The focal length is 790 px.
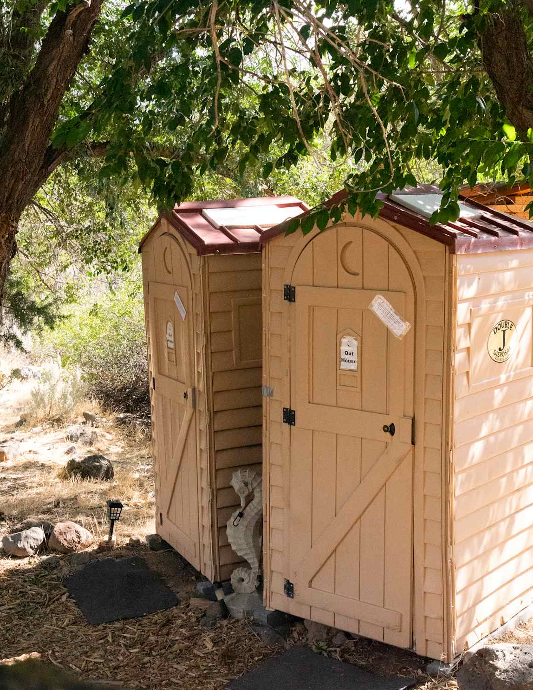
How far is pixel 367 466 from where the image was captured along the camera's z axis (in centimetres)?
430

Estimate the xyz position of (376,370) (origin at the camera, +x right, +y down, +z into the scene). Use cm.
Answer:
(59, 14, 421)

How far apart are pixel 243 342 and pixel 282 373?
2.19ft

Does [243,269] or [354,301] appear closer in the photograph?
[354,301]

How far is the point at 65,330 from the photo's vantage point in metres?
13.7

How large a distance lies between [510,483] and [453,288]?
134 cm

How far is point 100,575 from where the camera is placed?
581 cm

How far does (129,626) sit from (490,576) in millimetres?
2278

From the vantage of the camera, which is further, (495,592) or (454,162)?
(495,592)

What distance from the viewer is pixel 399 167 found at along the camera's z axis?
4027 mm

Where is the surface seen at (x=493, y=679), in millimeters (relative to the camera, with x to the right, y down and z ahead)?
(1104, 1625, 3862)

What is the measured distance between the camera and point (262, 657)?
4.55 metres

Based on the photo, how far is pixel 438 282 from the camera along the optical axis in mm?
3942

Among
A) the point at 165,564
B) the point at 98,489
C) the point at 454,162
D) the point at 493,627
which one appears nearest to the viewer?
the point at 454,162

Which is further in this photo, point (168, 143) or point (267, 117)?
point (168, 143)

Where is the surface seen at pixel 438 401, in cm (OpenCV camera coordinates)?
(87, 29, 400)

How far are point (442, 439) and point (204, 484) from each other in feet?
6.16

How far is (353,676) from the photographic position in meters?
4.26

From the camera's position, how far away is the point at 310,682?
421 cm

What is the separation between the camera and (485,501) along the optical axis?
4.32 m

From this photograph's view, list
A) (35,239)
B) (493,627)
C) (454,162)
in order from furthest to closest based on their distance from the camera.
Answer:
(35,239) → (493,627) → (454,162)

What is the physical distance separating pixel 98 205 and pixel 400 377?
657 cm

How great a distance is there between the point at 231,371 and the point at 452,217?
6.91 feet
